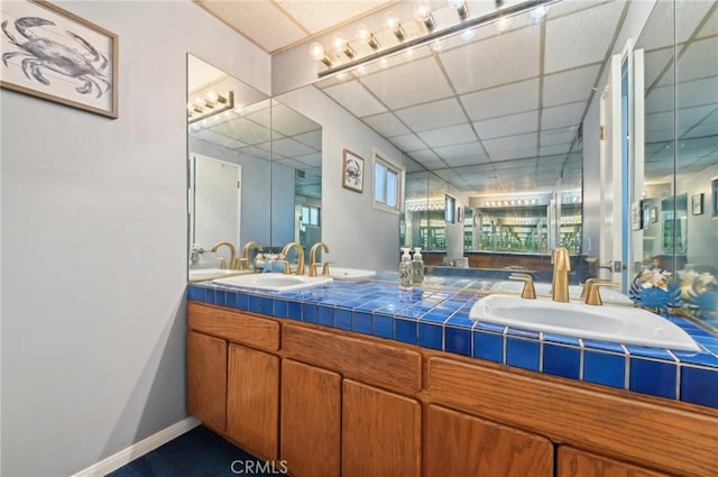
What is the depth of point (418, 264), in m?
1.574
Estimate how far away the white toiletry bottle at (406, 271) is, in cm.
150.9
